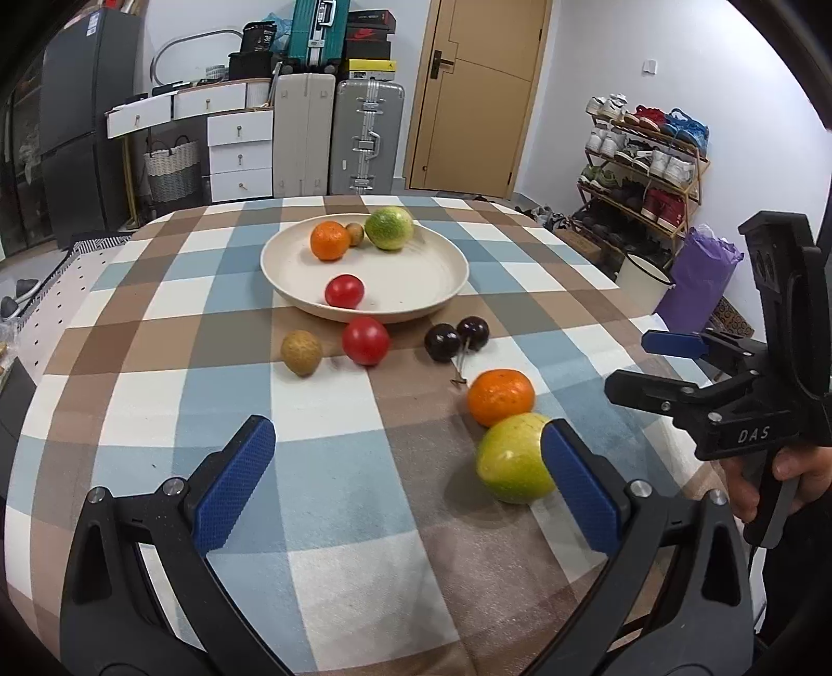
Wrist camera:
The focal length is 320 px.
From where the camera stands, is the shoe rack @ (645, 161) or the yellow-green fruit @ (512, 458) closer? the yellow-green fruit
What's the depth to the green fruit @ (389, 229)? roughly 0.392 meters
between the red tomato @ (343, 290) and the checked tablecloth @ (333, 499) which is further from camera the red tomato
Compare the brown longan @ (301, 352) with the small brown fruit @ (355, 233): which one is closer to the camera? the brown longan
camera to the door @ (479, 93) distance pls roughly 2.186 meters
